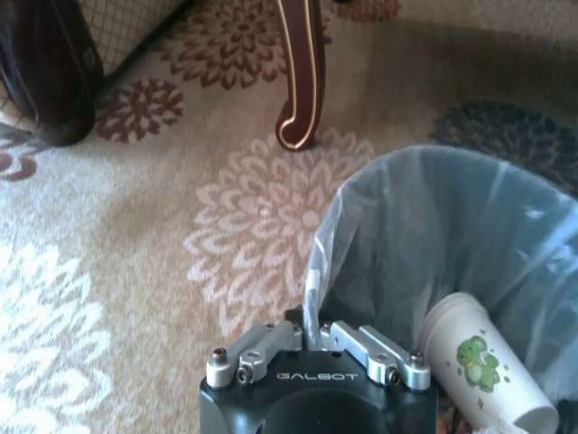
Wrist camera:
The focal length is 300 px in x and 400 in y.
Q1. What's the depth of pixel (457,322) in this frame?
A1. I'd say 9.7 inches.

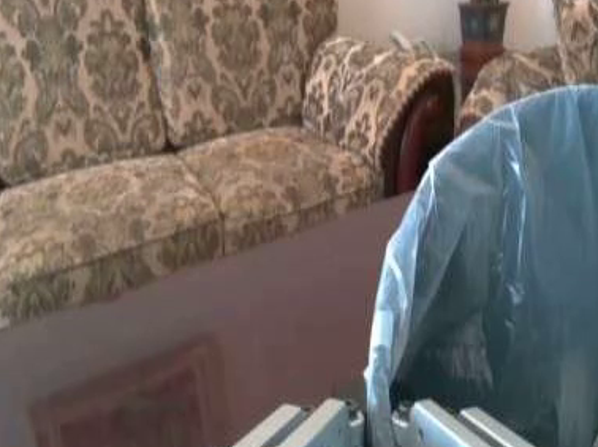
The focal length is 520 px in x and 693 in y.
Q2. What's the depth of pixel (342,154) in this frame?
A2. I'd say 66.6 inches.

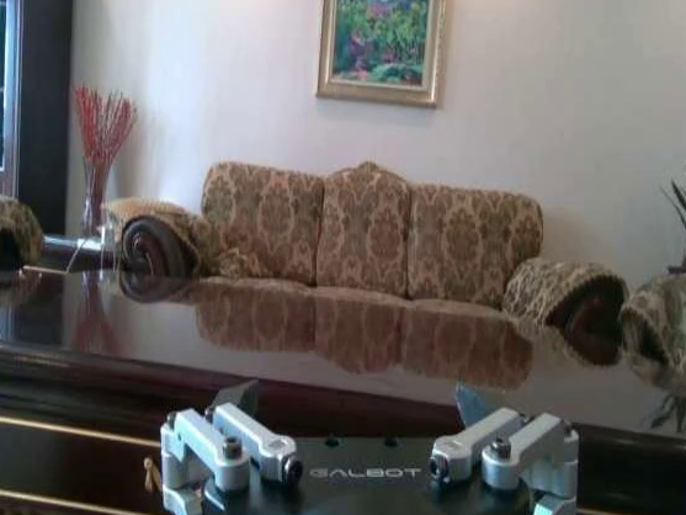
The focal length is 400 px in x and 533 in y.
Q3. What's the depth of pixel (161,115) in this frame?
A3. I'd say 110.2 inches.

